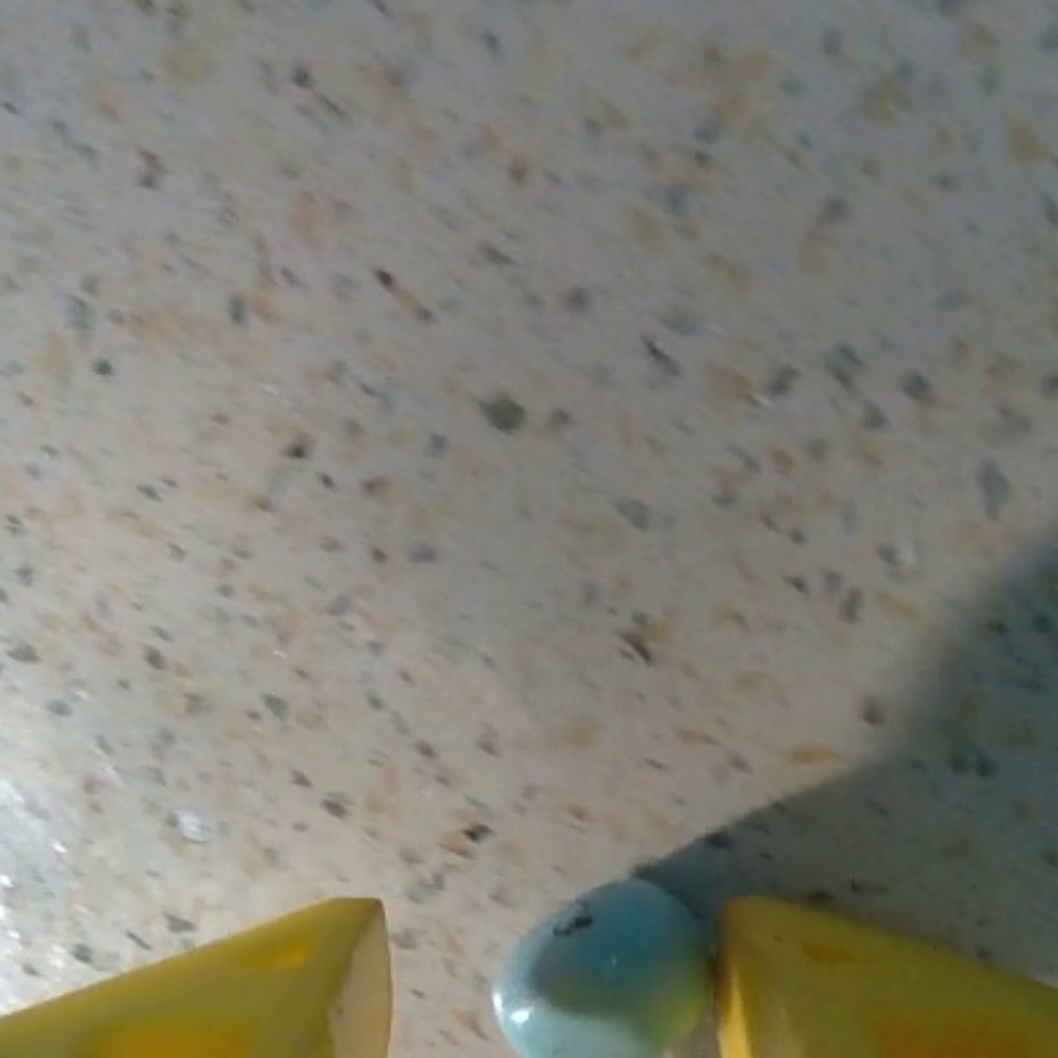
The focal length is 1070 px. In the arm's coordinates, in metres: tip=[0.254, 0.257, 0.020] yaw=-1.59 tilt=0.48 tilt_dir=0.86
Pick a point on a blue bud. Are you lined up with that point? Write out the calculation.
Blue bud: pixel (598, 977)
Where the gripper would land: (551, 953)
Error right in the picture ≈ 0.005 m
Error up in the picture ≈ -0.001 m
Picture right, in the arm's axes = (cos(yaw), sin(yaw)) = (cos(-1.59), sin(-1.59)) = (-0.019, -1.000)
Picture up, in the arm's axes = (-sin(yaw), cos(yaw)) = (1.000, -0.019)
Move = error right × picture right + error up × picture up = 0.005 × (-0.019, -1.000) + (-0.001) × (1.000, -0.019) = (-0.001, -0.005) m
Goal = tip + move = (0.254, 0.257) + (-0.001, -0.005) = (0.253, 0.252) m
Distance to move = √((-0.001)² + (-0.005)²) = 0.005 m
Lined up (within 0.02 m)? 0.005 < 0.02, so yes
